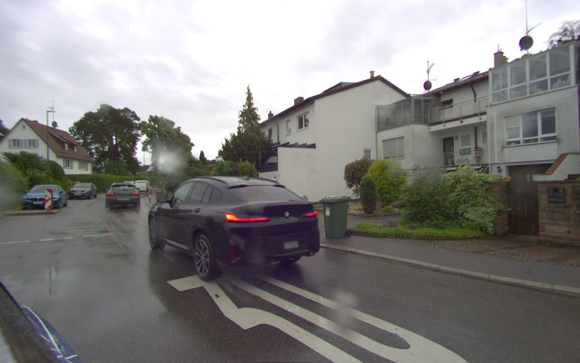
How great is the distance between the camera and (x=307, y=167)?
71.5 ft

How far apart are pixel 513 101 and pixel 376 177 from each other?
8.39 metres

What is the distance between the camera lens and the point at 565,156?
12.8 metres

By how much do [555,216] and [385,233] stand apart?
12.6ft

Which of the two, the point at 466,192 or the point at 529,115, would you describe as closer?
the point at 466,192

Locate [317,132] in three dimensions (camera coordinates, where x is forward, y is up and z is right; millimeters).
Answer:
(22195, 3404, 2354)

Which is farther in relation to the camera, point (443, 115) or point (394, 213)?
point (443, 115)

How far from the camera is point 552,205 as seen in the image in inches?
279

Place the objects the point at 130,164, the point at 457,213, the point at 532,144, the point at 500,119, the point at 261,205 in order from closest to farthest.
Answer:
the point at 261,205 → the point at 457,213 → the point at 532,144 → the point at 500,119 → the point at 130,164

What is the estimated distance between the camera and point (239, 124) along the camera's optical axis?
90.6ft

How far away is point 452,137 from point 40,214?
2597cm

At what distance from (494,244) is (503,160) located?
1063 cm

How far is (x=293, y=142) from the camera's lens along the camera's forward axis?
25.3m

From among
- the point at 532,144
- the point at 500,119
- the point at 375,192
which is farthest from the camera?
the point at 500,119

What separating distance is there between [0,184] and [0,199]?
86 centimetres

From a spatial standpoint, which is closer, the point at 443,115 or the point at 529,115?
the point at 529,115

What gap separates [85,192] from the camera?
96.8 feet

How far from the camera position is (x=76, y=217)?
571 inches

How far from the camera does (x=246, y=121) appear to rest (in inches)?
1082

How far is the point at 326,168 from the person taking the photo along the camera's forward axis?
22527 millimetres

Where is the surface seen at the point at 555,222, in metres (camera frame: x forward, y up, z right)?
(7.06, -0.96, 6.31)

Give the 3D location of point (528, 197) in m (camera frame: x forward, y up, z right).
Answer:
(7.89, -0.45, 6.37)

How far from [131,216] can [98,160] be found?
224 feet
